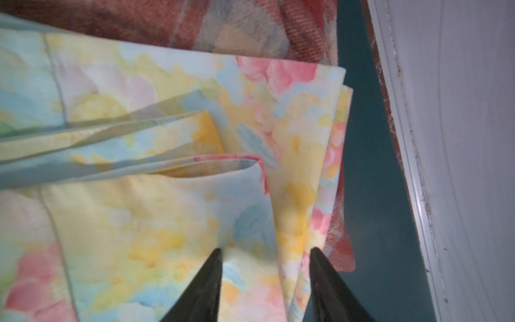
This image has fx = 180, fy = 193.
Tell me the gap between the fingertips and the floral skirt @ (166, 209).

5.4 cm

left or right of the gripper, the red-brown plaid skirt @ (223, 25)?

left

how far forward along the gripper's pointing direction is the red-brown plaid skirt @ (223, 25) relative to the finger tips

5.1 cm

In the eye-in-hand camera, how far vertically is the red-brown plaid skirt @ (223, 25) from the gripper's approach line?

10.4 cm up

